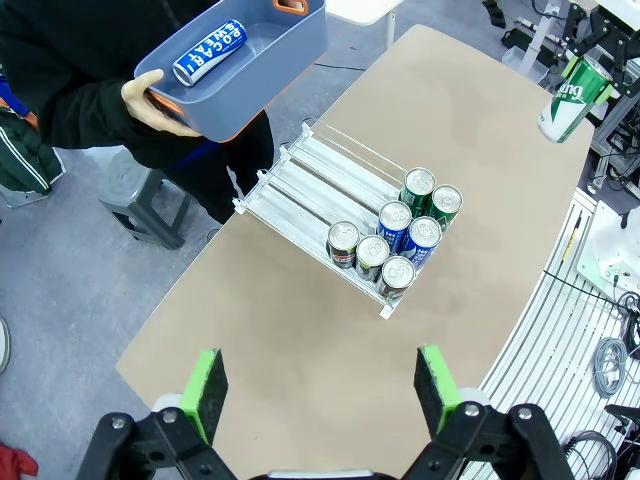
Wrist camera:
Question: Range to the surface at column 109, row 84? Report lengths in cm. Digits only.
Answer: 48.0

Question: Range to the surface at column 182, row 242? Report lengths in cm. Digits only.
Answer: 169.4

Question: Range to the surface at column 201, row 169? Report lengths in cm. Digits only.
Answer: 89.8

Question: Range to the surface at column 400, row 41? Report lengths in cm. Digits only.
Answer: 87.0

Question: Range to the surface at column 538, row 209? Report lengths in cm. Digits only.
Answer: 68.8

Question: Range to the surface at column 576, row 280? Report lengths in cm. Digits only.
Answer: 75.1

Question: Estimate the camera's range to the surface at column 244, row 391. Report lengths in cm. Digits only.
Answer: 61.8

